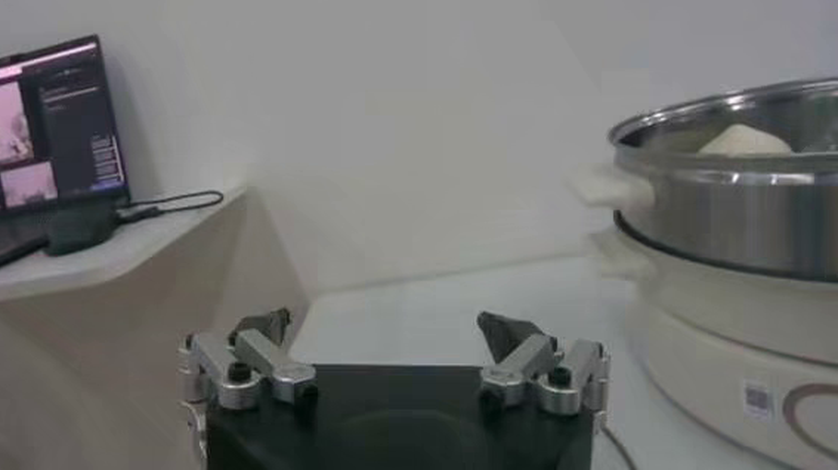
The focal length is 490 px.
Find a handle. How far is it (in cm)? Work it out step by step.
Position in the image: (606, 186)
Edge pixels: (569, 181), (654, 192)
Span in pixels = sqrt((654 - 569)^2 + (192 - 181)^2) = 86 px
Actual span: about 6.6 cm
Depth = focal length * actual span / span in pixels = 490 * 6.6 / 86 = 37.6 cm
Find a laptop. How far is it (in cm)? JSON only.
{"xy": [15, 118], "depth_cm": 74.3}
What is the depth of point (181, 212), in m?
0.594
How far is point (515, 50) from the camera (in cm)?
66.6
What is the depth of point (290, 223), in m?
0.763
